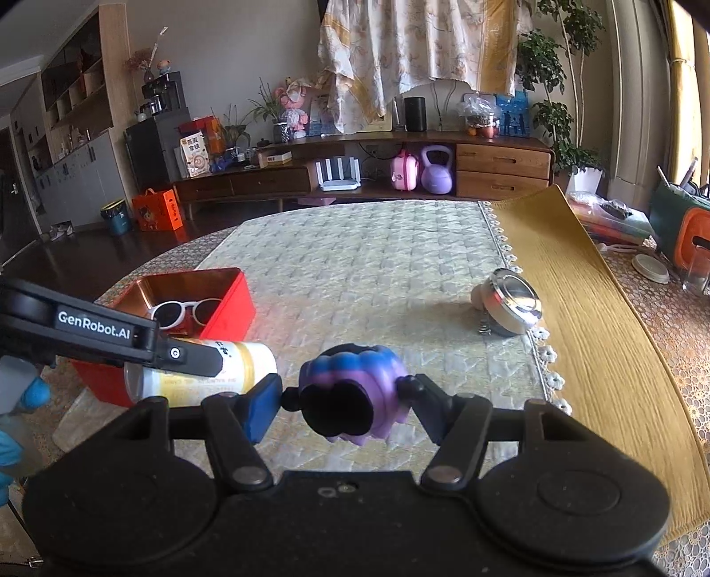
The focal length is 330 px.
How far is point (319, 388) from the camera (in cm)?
12.0
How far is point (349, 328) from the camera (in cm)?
37.3
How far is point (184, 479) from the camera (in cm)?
5.1
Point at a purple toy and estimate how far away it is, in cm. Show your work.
Position in the image: (349, 399)
Edges: (298, 396), (396, 393)
Apparent size = √((396 - 298)² + (396 - 393)²) = 98 px
Actual size ≈ 3.7 cm
Distance = focal length × actual size / apparent size = 330 × 3.7 / 98 = 12.5 cm
